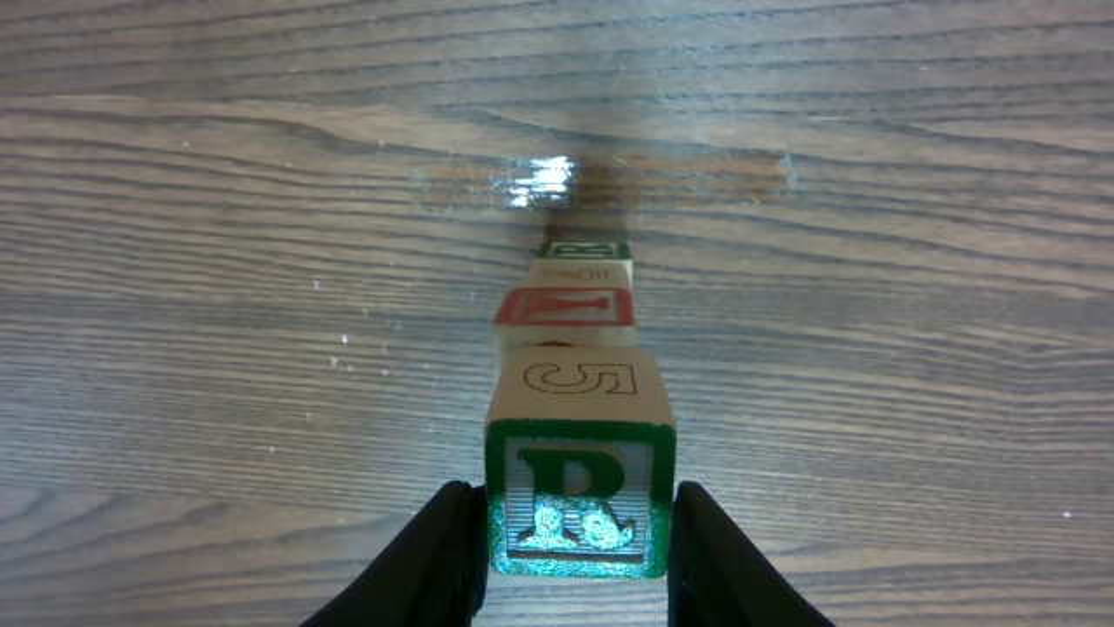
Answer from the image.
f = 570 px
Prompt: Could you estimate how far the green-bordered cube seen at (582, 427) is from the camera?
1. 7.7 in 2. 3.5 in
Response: 2.

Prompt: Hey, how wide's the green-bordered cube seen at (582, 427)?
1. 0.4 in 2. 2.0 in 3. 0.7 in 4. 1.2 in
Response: 4.

